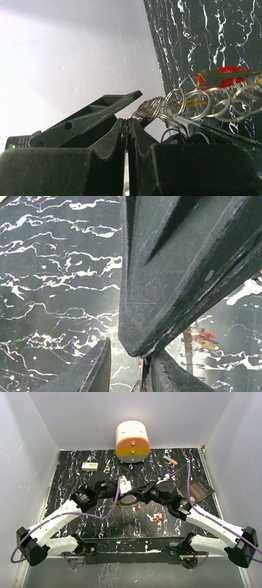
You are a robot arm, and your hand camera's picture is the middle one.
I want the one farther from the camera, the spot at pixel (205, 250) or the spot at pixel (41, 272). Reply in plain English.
Farther: the spot at pixel (41, 272)

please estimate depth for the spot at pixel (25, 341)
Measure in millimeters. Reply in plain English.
Close to 465 mm.

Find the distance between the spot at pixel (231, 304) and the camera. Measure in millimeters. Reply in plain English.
Somewhere near 378 mm.

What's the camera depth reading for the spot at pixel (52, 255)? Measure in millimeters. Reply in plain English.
Looks like 505 mm.

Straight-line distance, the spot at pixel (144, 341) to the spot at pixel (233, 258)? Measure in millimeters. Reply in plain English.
Around 44 mm.

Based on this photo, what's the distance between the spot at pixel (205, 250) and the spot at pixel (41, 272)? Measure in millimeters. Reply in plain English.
Looks like 445 mm.

